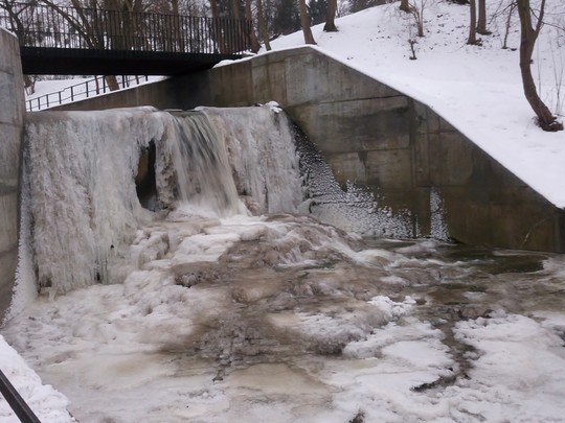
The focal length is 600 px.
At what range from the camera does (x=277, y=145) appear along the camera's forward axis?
13.2 meters

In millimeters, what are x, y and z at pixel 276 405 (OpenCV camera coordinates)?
(-46, 1519, 4703)

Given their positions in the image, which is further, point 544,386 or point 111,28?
point 111,28

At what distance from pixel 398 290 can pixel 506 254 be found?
326 centimetres

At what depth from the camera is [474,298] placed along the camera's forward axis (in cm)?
754

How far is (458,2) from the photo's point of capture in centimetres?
2602

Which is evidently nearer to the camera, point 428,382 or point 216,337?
point 428,382

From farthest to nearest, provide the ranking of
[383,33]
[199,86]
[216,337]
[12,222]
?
[383,33] > [199,86] > [12,222] > [216,337]

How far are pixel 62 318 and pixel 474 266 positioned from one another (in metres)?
5.99

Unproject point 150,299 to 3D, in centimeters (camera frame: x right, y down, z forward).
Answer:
(-159, 106, 718)

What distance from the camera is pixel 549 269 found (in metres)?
8.99

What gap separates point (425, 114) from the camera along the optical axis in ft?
38.0

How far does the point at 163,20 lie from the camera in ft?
57.2

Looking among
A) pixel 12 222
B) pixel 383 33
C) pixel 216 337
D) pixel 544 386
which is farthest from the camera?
pixel 383 33

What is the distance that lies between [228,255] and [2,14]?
24391mm

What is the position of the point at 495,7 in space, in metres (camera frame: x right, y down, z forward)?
(8.67, -8.33, 25.07)

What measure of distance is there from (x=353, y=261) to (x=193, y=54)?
8431 millimetres

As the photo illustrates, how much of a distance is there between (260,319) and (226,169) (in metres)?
5.38

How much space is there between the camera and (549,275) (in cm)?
869

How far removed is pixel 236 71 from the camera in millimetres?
14680

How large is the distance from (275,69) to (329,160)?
8.25 ft

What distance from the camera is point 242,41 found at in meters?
18.7
